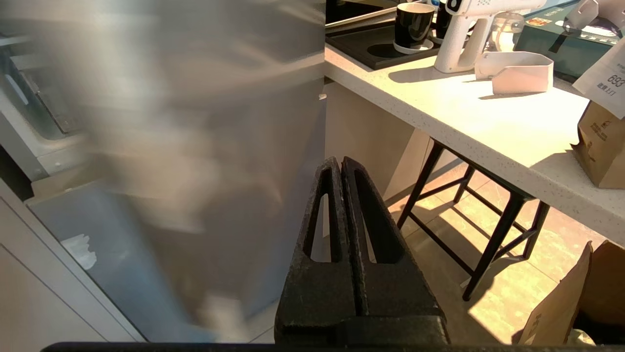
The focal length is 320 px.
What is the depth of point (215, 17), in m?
0.515
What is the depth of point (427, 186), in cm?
167.6
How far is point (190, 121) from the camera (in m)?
0.593
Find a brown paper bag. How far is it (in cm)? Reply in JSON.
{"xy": [599, 154], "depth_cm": 44.6}
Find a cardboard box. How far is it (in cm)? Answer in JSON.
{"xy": [565, 304], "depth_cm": 90.6}
